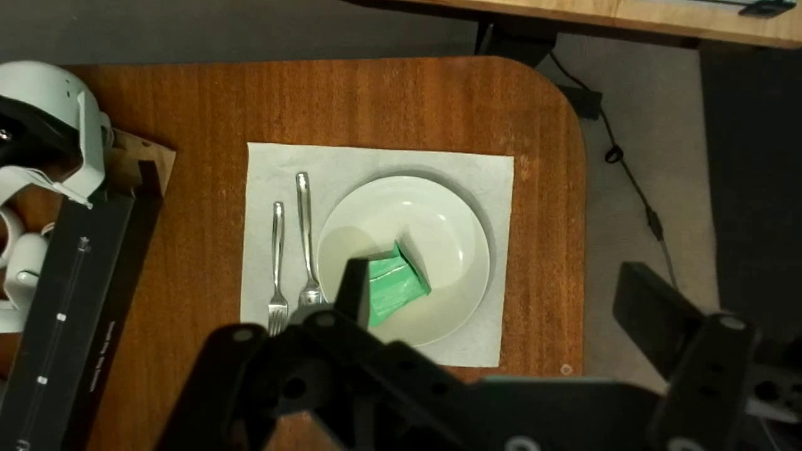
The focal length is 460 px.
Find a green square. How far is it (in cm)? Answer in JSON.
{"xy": [398, 285], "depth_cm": 57.9}
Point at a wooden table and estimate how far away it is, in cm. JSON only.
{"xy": [376, 101], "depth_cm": 59.7}
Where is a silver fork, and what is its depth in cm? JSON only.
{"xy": [278, 256], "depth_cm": 61.7}
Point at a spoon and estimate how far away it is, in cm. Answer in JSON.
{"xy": [305, 232], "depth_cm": 60.8}
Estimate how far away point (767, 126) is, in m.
1.122
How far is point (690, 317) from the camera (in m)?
0.125
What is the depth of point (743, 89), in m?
1.170
